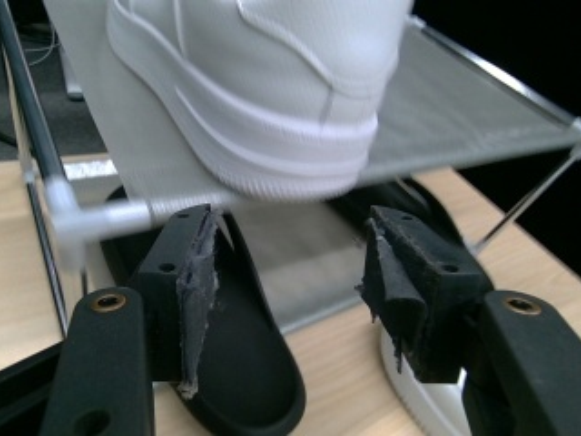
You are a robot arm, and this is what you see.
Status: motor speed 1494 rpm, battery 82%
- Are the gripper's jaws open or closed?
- Open
- Depth reading at the spot at pixel (173, 113)? No need to be exact.
- 0.21m.
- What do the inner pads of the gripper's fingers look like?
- Rough, worn and torn
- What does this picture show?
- A robot gripper's two dark fingers reach toward a small rack with a grey fabric shelf that holds a white shoe, with black slip-on footwear and another white shoe below.
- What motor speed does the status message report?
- The motor speed is 1494 rpm.
- Which one is closer to the lens, the spot at pixel (91, 142) or the rack near (462, 106), in this image?
- The rack near (462, 106).
